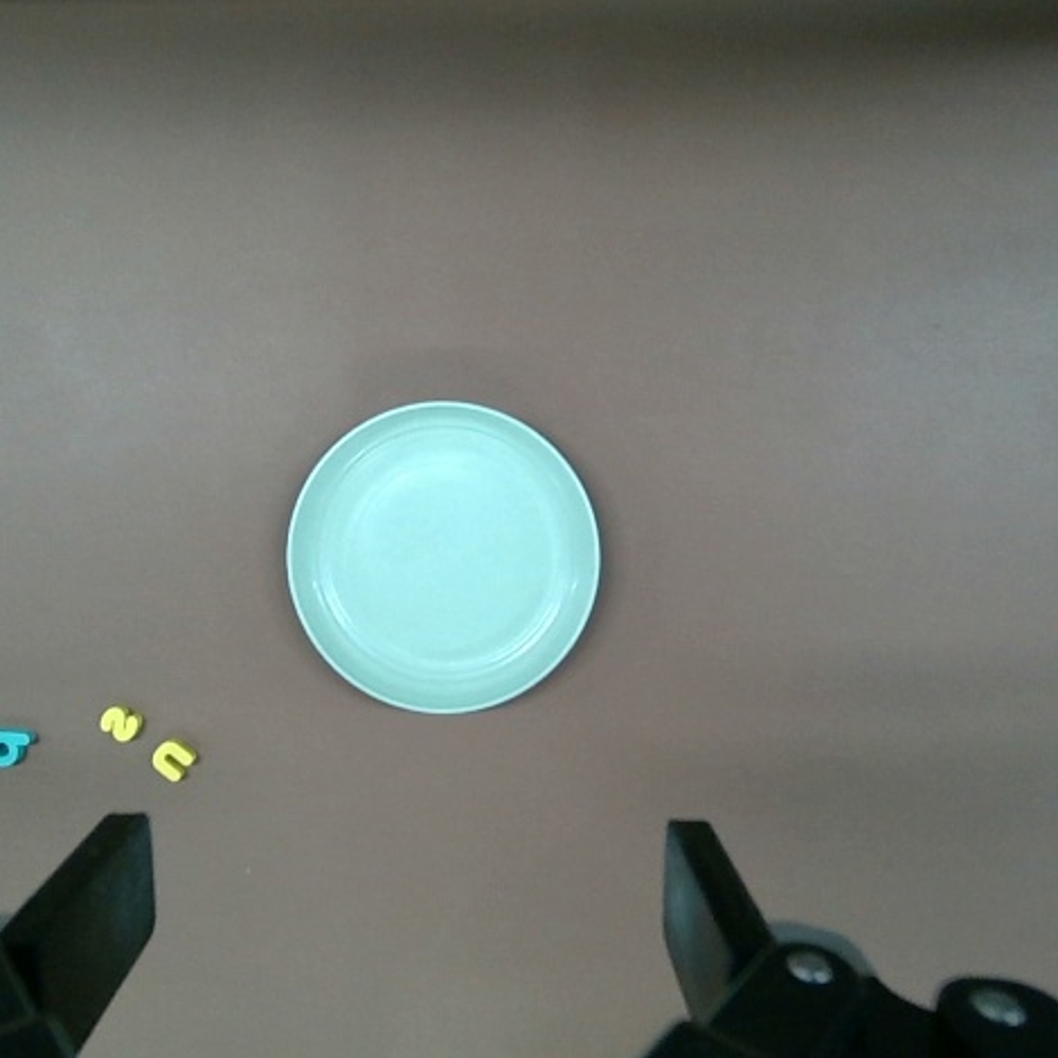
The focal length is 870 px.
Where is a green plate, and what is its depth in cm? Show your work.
Position in the image: (444, 557)
Edges: (443, 401), (443, 714)
Span in pixels = 714 - 401 = 313 px
Real span ~ 20.1 cm
Distance = focal length * real span / span in pixels = 870 * 20.1 / 313 = 55.9 cm
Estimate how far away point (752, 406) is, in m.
0.563
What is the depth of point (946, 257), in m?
0.552
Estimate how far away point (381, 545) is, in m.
0.575
